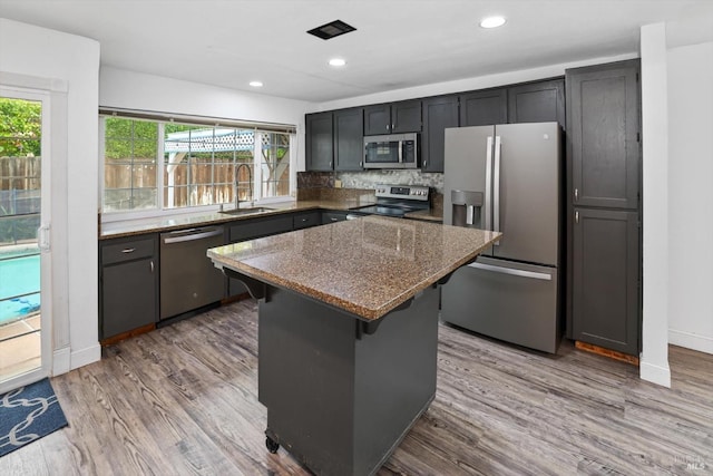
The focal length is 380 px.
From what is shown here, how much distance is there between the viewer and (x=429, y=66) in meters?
3.39

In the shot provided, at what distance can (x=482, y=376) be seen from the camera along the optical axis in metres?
2.64

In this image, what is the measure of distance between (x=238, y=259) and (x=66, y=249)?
1.83 metres

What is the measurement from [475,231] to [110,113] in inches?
129

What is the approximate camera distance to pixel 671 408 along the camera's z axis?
2270mm

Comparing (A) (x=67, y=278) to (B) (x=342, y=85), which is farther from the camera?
(B) (x=342, y=85)

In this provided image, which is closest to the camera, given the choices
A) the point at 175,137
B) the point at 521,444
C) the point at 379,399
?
the point at 379,399

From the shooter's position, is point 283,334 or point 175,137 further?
point 175,137

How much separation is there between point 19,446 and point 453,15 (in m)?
3.33

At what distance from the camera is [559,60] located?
3.20m

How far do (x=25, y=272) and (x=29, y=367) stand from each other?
25.0 inches

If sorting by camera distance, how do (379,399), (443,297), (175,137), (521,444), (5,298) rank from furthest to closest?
(175,137) → (443,297) → (5,298) → (521,444) → (379,399)

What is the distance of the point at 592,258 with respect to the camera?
2.86 meters

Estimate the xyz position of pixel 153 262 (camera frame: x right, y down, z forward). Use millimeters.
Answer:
(-1718, 207, 3217)

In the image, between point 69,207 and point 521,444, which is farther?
point 69,207

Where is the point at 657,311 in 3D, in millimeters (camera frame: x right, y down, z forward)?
(1992, 486, 2516)

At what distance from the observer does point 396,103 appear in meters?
4.21

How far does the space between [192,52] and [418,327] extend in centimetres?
270

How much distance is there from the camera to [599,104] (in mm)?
2729

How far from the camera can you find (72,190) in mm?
2576

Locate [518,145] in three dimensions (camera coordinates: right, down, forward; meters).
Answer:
(1.23, -0.70, 2.88)

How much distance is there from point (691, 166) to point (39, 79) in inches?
183

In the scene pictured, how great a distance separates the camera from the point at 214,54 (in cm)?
303
